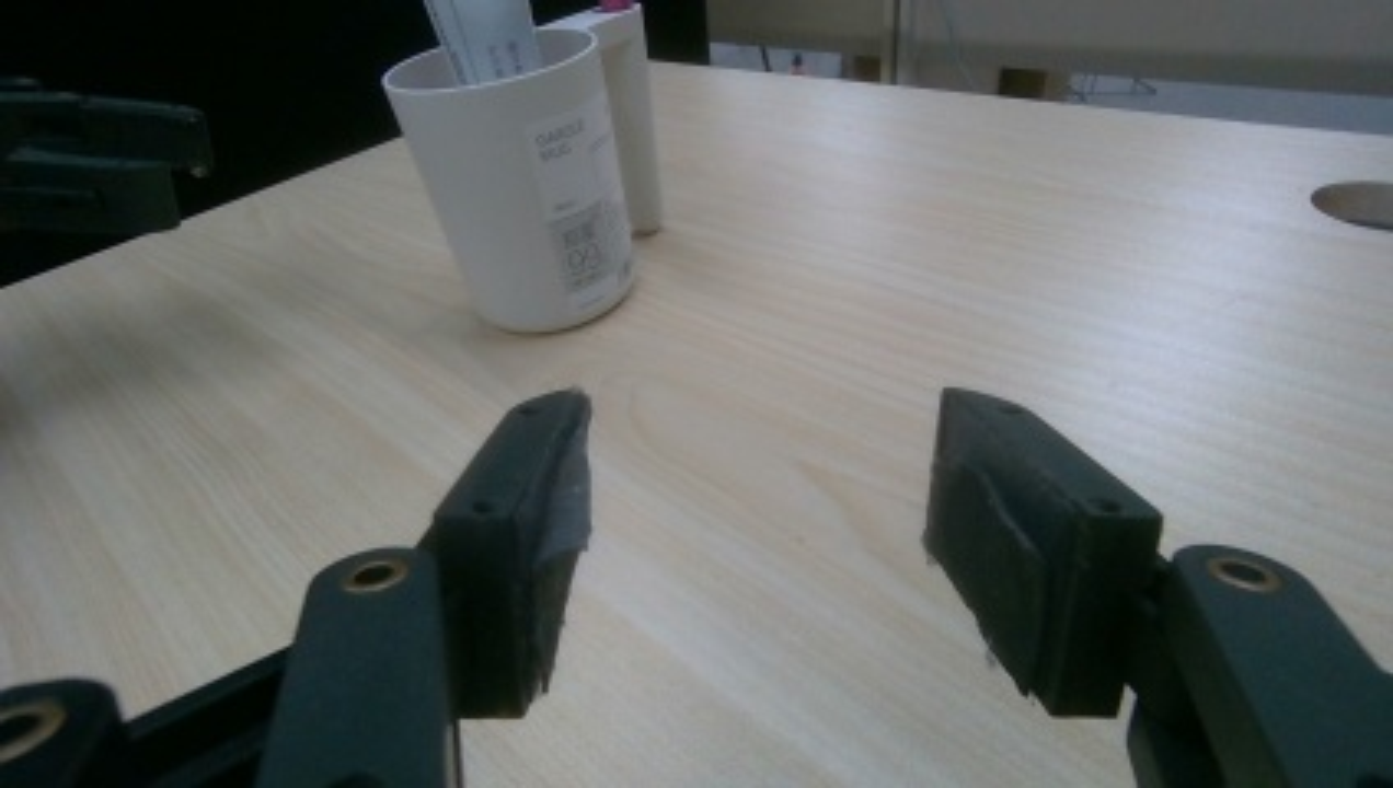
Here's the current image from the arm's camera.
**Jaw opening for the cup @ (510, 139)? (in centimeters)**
~6.8 centimeters.

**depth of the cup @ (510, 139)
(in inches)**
~9.1 inches.

